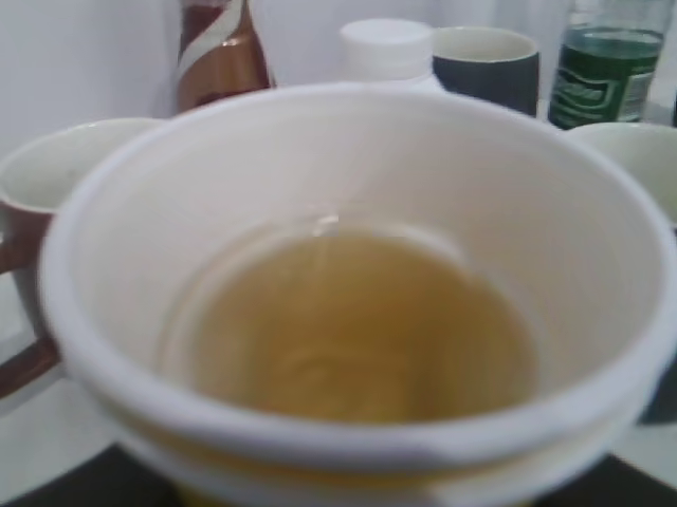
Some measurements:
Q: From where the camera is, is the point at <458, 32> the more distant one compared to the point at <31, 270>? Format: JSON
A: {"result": true}
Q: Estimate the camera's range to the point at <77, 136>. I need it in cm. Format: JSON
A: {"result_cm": 22.3}
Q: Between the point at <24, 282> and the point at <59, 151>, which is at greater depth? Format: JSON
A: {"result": "point at <59, 151>"}
